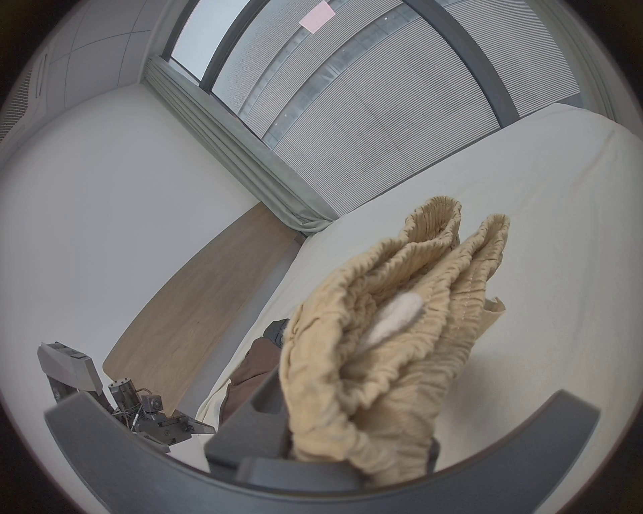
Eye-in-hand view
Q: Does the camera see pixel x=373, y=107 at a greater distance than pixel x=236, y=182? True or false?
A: false
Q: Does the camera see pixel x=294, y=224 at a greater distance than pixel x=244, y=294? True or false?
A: true
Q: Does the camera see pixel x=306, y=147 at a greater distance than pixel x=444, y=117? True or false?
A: true
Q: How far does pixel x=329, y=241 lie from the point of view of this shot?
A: 97.2 cm
